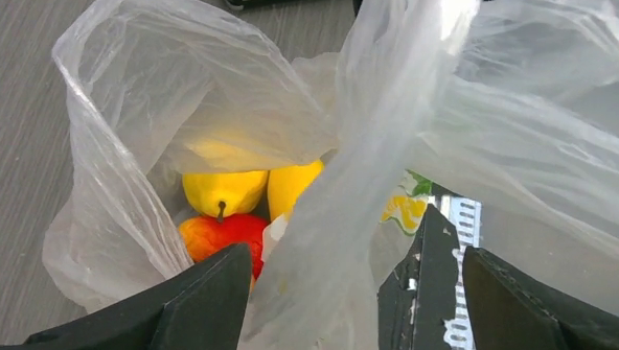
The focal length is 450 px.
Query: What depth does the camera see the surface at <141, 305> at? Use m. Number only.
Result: 0.094
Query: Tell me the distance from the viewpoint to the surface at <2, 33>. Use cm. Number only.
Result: 44.3
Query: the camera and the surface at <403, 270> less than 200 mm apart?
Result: nope
